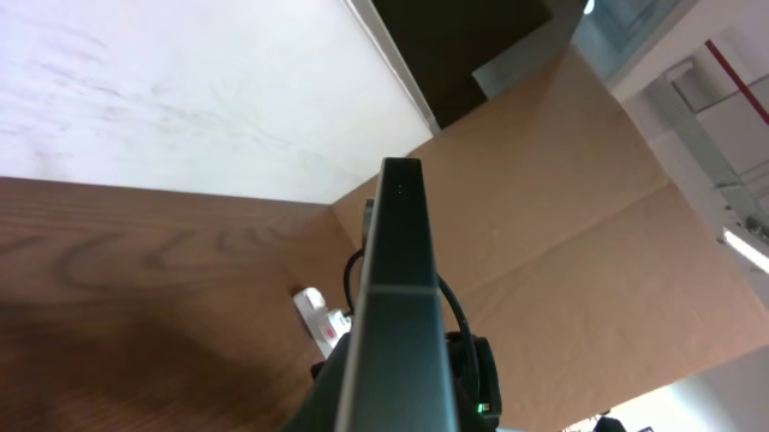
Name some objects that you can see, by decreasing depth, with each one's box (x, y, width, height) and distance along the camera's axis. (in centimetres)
1. brown cardboard panel: [334, 50, 333, 240], 96.7 cm
2. brown cardboard panel: [460, 186, 309, 246], 89.5 cm
3. white power strip: [293, 287, 59, 72], 66.3 cm
4. white board: [0, 0, 430, 203], 52.3 cm
5. brown cardboard panel: [0, 179, 352, 253], 39.9 cm

